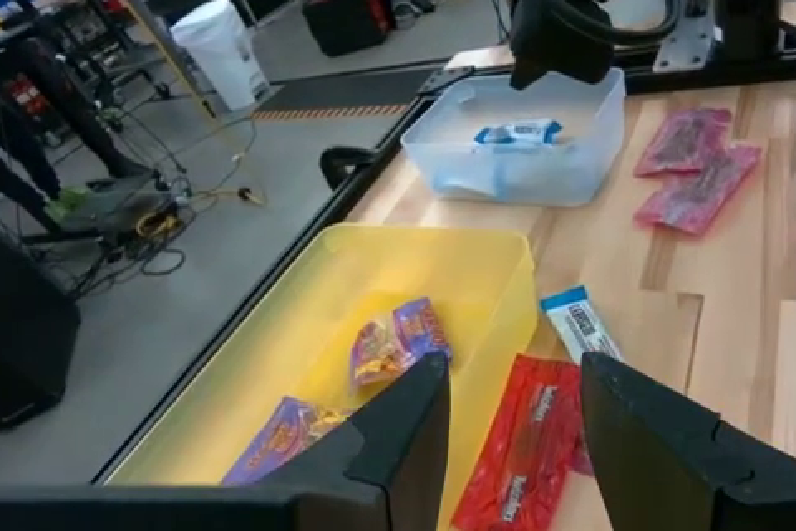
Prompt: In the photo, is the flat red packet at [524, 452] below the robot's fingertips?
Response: Yes.

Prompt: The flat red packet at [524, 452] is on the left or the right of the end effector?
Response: For alignment with the flat red packet at [524, 452], the direction of travel is right.

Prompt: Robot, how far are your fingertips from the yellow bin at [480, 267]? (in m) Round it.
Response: The gap between the jaw tips and the yellow bin at [480, 267] is about 0.28 metres.

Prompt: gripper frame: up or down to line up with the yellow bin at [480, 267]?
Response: For pointing at the yellow bin at [480, 267], the required vertical shift in the end effector's frame is down.

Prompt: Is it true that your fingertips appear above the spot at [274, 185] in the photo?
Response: No.

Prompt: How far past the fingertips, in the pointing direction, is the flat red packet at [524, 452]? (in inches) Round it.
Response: For the fingertips to be even with the flat red packet at [524, 452], the arm must advance 6 inches.

